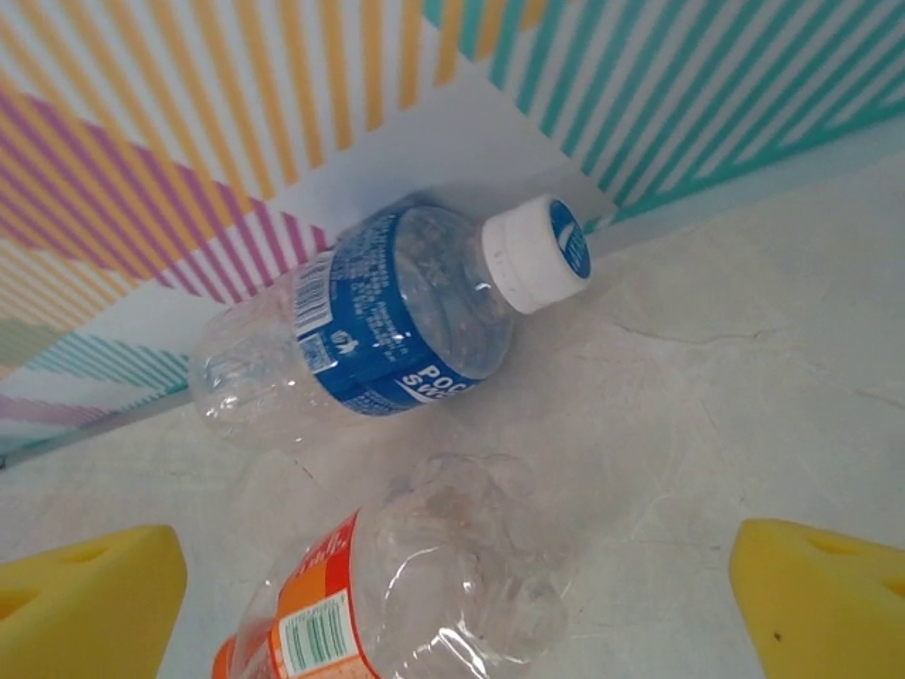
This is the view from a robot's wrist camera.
Would a hand coming straight in from the right edge of the frame pass the white cap @ x=535, y=248's horizontal position before reaching the plastic bottle @ x=390, y=324's?
Answer: yes
Of the white cap @ x=535, y=248 or the plastic bottle @ x=390, y=324, which would a left-moving sweep hit last?
Answer: the plastic bottle
